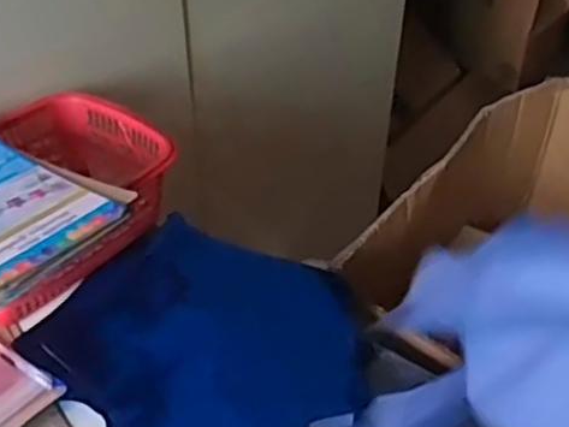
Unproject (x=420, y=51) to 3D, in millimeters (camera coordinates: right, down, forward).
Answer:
(292, -339, 1630)

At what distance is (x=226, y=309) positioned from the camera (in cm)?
62.9

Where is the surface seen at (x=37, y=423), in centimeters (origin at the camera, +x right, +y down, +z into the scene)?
(-16.8, 14.5, 51.8)

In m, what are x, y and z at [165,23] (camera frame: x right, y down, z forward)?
(-0.117, -0.187, 0.806)

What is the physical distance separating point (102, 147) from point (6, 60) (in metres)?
0.124

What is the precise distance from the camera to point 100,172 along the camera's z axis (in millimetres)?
726

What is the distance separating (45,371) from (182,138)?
15.40 inches

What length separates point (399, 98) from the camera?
170.3 cm

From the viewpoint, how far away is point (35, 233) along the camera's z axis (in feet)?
1.712

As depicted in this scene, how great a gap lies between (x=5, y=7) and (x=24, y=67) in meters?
0.055

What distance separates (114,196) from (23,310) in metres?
0.125

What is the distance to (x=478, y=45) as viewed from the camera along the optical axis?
1823 millimetres

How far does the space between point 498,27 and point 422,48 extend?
246mm

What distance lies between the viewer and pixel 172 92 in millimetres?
845

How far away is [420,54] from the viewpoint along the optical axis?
5.357ft

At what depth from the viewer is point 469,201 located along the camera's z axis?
3.044 feet

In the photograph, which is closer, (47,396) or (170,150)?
(47,396)

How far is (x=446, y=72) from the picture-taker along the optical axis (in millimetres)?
1663

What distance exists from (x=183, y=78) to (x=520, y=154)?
0.429m
